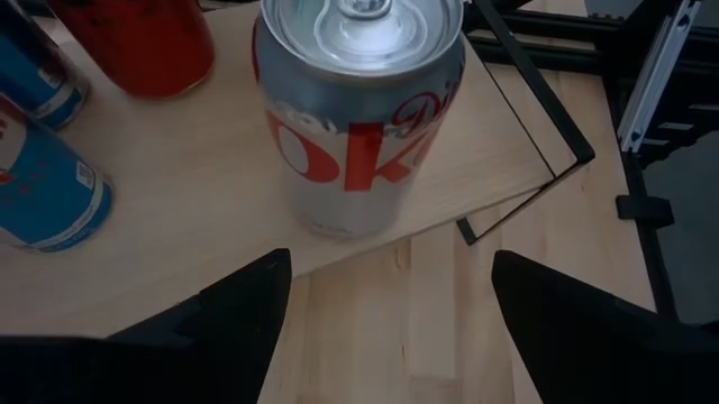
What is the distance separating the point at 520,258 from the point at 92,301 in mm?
196

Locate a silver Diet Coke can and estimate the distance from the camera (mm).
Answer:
[360,107], 92 mm

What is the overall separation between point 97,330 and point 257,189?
103 mm

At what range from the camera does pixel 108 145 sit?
0.210m

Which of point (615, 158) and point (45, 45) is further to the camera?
point (615, 158)

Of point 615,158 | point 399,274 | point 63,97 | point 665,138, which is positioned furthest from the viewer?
point 665,138

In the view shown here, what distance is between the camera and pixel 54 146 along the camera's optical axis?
155 millimetres

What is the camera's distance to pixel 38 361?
0.034 meters

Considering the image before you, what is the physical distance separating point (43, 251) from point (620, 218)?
0.480 metres

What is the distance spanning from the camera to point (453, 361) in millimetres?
318

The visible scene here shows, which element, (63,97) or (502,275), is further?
(63,97)

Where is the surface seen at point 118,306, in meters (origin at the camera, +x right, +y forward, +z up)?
(-0.120, 0.178, -0.050)

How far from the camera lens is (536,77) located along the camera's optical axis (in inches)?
8.22

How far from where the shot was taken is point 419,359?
1.038 ft

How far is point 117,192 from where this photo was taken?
200 millimetres

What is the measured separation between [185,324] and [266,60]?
68mm

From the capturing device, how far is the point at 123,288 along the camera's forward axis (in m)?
0.181

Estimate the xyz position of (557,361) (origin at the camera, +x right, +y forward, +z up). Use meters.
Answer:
(0.042, 0.078, -0.034)
